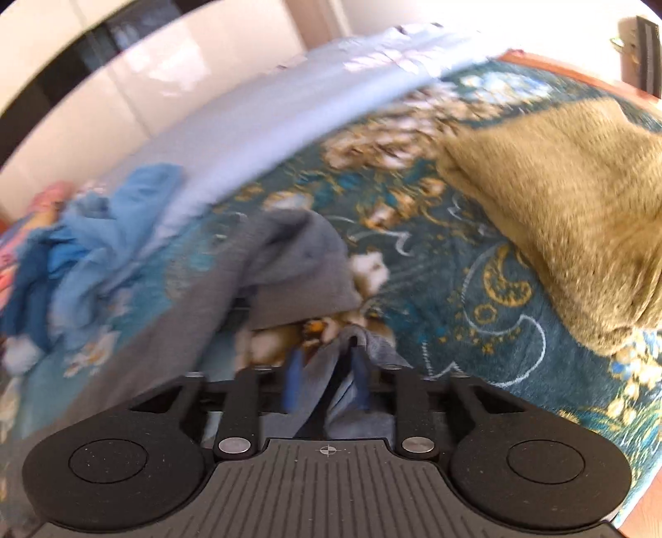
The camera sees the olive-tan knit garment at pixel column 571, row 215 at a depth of 14 centimeters.
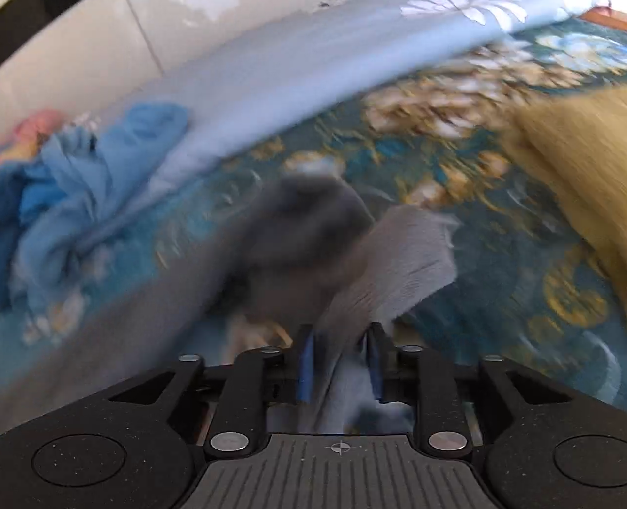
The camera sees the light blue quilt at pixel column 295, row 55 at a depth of 56 centimeters.
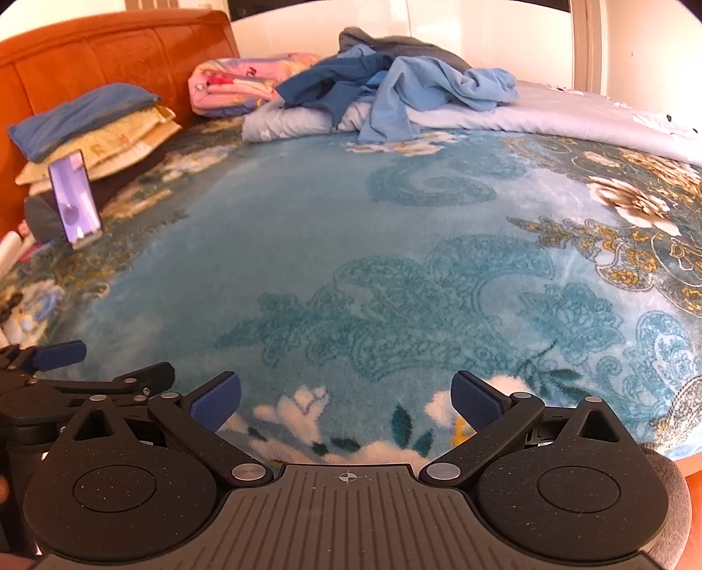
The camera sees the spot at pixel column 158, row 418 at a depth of 7 centimeters.
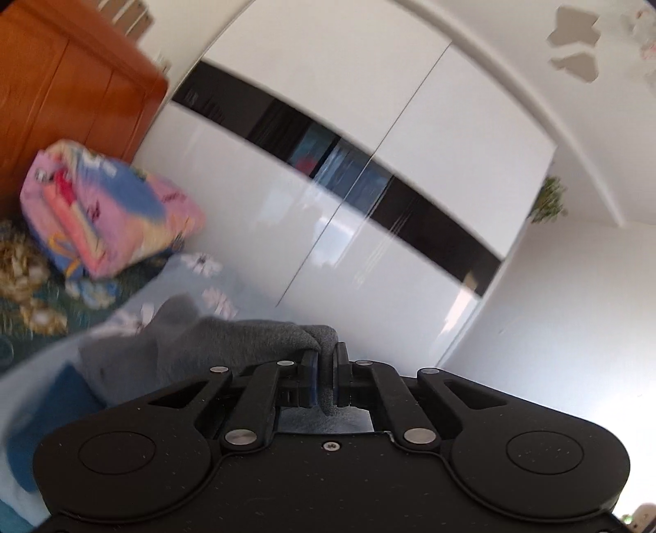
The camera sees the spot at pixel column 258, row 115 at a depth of 132 centimeters.
